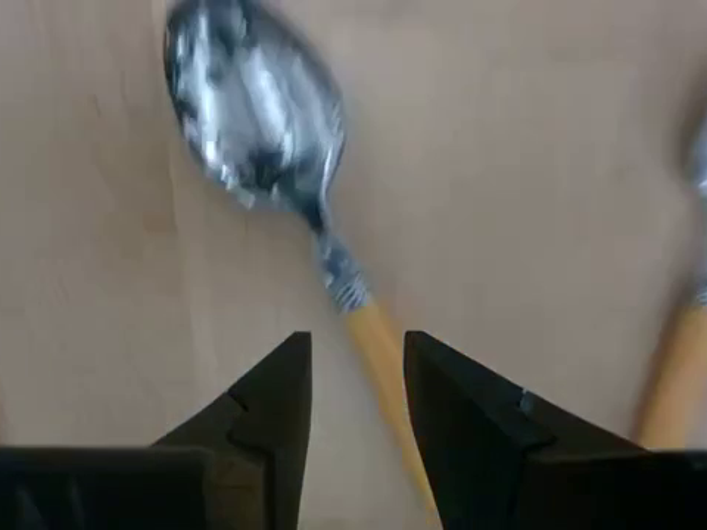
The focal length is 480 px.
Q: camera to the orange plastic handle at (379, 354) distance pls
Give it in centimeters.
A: around 15.8 cm
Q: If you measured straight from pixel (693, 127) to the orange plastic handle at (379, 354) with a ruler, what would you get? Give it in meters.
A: around 0.125 m
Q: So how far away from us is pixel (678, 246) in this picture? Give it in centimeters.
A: around 17.5 cm
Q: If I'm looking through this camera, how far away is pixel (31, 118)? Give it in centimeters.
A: around 12.2 cm
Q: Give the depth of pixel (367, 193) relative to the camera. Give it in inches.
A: around 5.8 in
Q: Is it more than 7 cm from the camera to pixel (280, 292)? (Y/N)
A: Y
